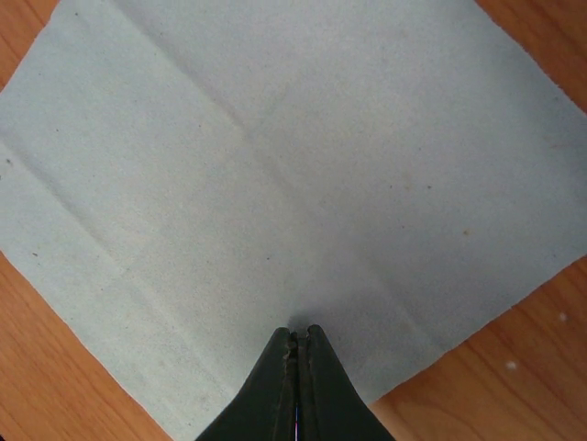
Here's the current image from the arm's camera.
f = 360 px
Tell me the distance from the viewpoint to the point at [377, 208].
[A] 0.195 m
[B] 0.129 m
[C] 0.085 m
[C]
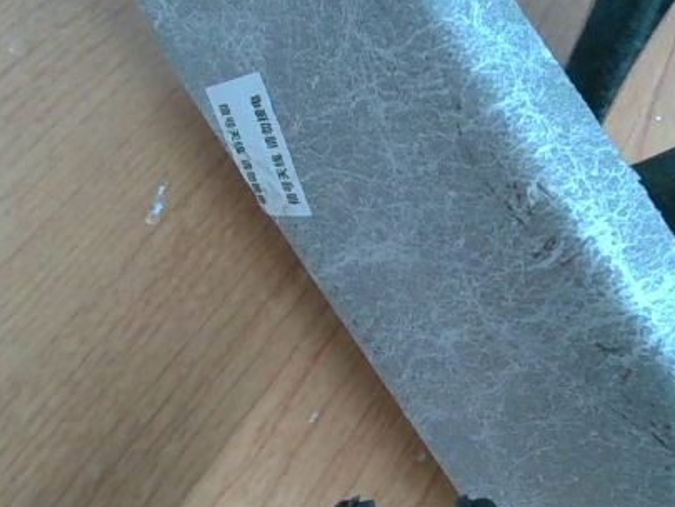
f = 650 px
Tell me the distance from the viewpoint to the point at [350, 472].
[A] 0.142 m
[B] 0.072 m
[A]
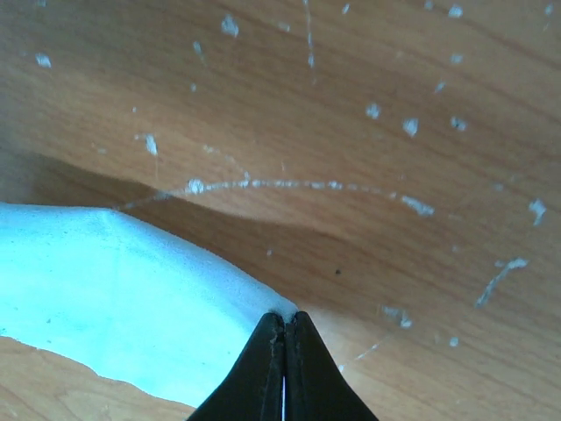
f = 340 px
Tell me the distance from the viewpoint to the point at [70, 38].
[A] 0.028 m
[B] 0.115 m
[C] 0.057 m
[B]
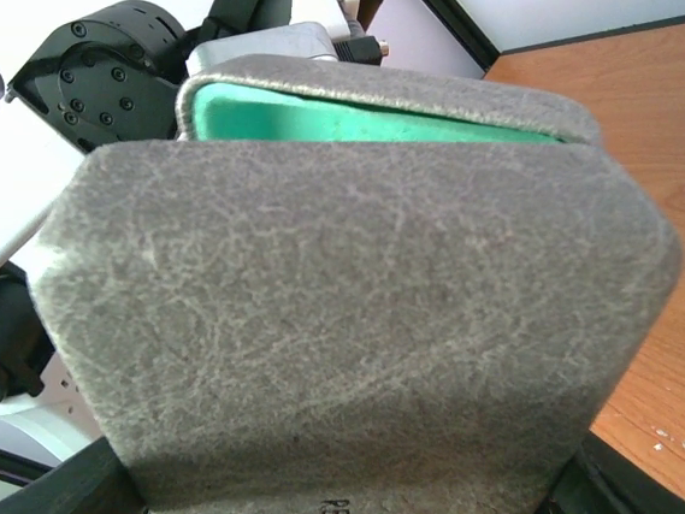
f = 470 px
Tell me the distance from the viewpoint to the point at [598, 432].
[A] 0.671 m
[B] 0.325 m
[B]
